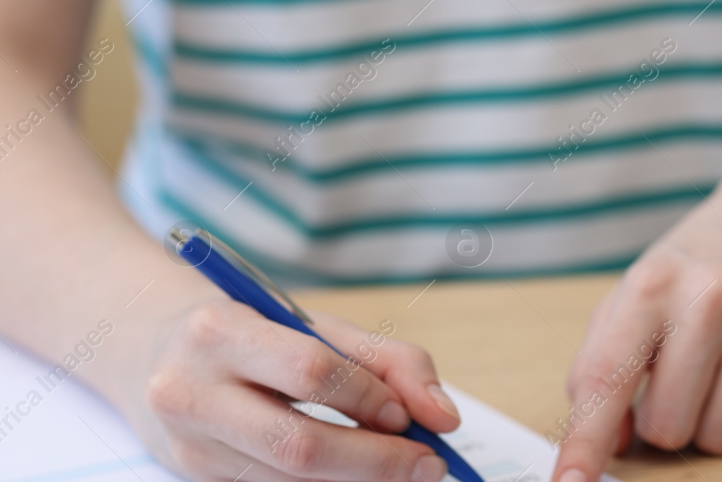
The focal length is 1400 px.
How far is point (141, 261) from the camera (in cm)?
48.3
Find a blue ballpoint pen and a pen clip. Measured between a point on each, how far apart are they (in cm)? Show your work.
Blue ballpoint pen: at (294, 318), depth ≈ 41.8 cm
Pen clip: at (245, 270), depth ≈ 43.4 cm
Offset across the image ≈ 2.2 cm
Depth offset = 43.4 − 41.8 = 1.6 cm
Straight-line distance = √(offset across the image² + depth offset²) = √(2.2² + 1.6²) = 2.7 cm
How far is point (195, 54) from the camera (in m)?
0.644
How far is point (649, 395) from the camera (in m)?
0.446
